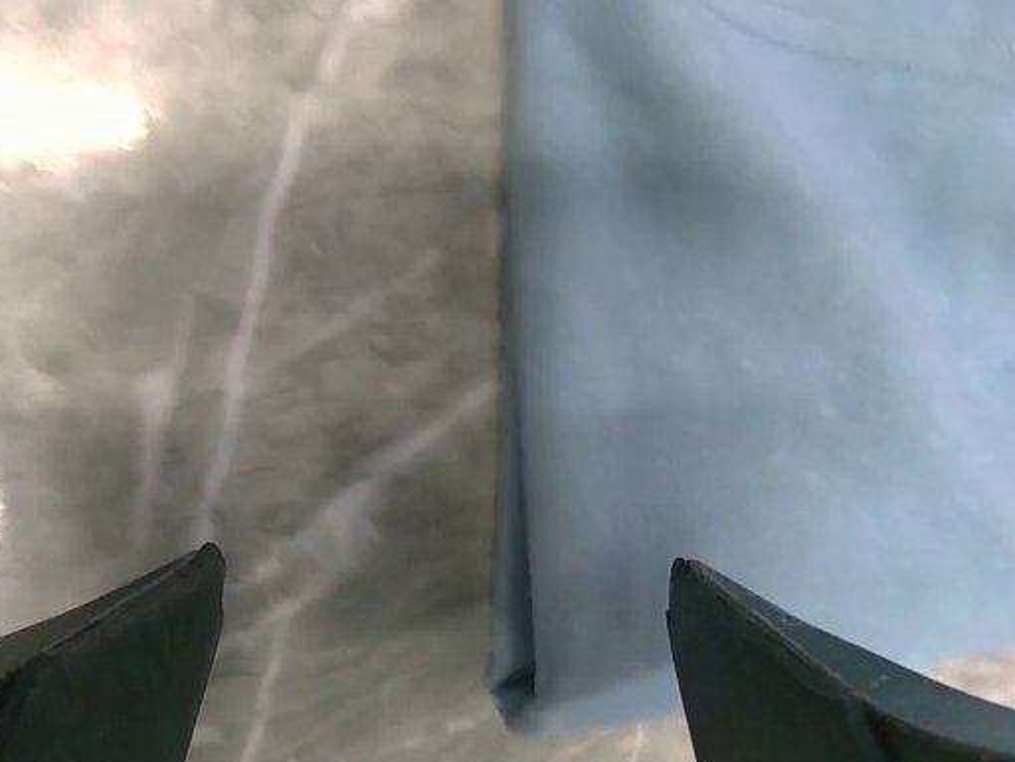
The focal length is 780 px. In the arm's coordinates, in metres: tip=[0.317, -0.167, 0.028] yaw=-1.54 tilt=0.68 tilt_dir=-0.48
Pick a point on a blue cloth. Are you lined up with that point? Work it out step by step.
Blue cloth: at (808, 268)
Spot straight below the gripper: (414, 538)
Gap right in the image ≈ 0.095 m
Gap up in the image ≈ 0.056 m
Image right, in the arm's axes = (cos(yaw), sin(yaw)) = (cos(-1.54), sin(-1.54)) = (0.031, -1.000)
Image up, in the arm's axes = (-sin(yaw), cos(yaw)) = (1.000, 0.031)
Move = gap right × image right + gap up × image up = 0.095 × (0.031, -1.000) + 0.056 × (1.000, 0.031) = (0.059, -0.093) m
Target = tip + move = (0.317, -0.167) + (0.059, -0.093) = (0.376, -0.260) m
Distance to move = √(0.059² + (-0.093)²) = 0.110 m
Lined up (within 0.02 m)? 0.110 ≥ 0.02, so no
